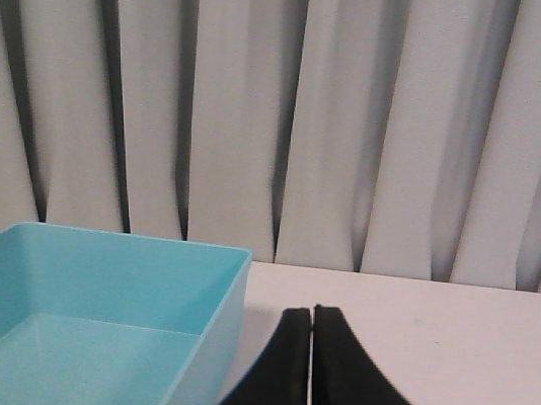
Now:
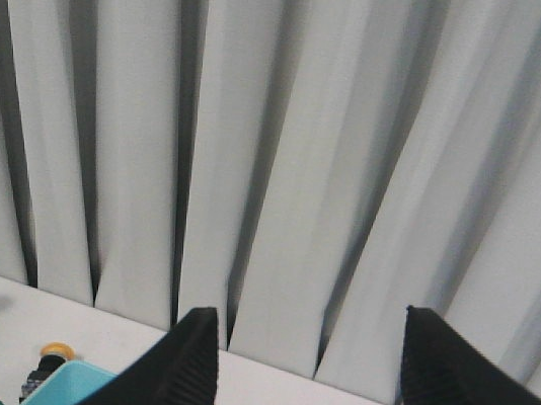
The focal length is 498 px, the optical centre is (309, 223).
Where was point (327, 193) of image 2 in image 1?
[248, 45]
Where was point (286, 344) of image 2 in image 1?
[240, 229]
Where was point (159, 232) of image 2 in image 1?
[97, 130]
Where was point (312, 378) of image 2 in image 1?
[272, 262]
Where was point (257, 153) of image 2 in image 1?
[179, 30]
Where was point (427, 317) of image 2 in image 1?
on the gripper
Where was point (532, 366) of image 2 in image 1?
[467, 197]
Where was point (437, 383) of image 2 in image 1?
on the gripper
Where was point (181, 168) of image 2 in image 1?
[109, 64]
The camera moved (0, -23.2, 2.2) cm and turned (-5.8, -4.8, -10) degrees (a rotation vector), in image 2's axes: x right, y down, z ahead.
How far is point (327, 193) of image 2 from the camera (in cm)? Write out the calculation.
In image 1: (248, 45)
Lens distortion: small
Without the rotation = (248, 45) rotated by (5.8, 4.8, 10) degrees = (326, -18)
Disparity in y = -18 - 193 = -211 px
Pixels from centre = -18 - 223 = -241 px
Depth = (focal length * move down - pixels from centre * move ahead) / disparity = (498 * (-23.2) - (-241) * 2.2) / (-211) = (-11553.6 - (-530.2)) / (-211) = -11023.4 / (-211) = 52.2 cm
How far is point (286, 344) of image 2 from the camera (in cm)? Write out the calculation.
In image 1: (240, 229)
Lens distortion: small
Without the rotation = (240, 229) rotated by (5.8, 4.8, 10) degrees = (286, 170)
Disparity in y = 170 - 344 = -174 px
Pixels from centre = 170 - 223 = -53 px
Depth = (focal length * move down - pixels from centre * move ahead) / disparity = (498 * (-23.2) - (-53) * 2.2) / (-174) = (-11553.6 - (-116.6)) / (-174) = -11437 / (-174) = 65.7 cm
